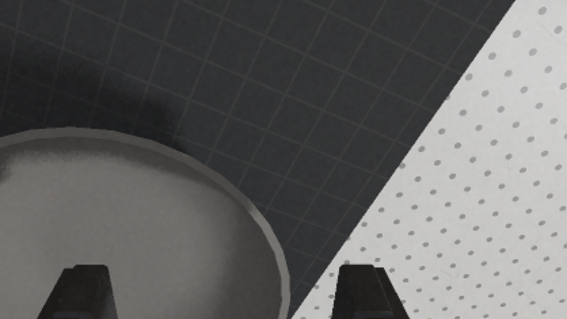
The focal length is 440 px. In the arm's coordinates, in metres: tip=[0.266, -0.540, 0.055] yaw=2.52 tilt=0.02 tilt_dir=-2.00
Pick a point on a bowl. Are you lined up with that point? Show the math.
Bowl: pixel (115, 215)
Spot straight below the gripper: (226, 197)
Gap right in the image ~ -0.044 m
Gap up in the image ~ -0.019 m
Image right, in the arm's axes = (cos(yaw), sin(yaw)) = (cos(2.52), sin(2.52)) = (-0.813, 0.582)
Image up, in the arm's axes = (-sin(yaw), cos(yaw)) = (-0.582, -0.813)
Move = gap right * image right + gap up * image up = -0.044 * (-0.813, 0.582) + (-0.019) * (-0.582, -0.813) = (0.047, -0.010) m
New position = tip + move = (0.266, -0.540) + (0.047, -0.010) = (0.313, -0.550) m
Distance to move = sqrt(0.047**2 + (-0.010)**2) = 0.048 m
Lined up (within 0.02 m)? 0.048 >= 0.02, so no
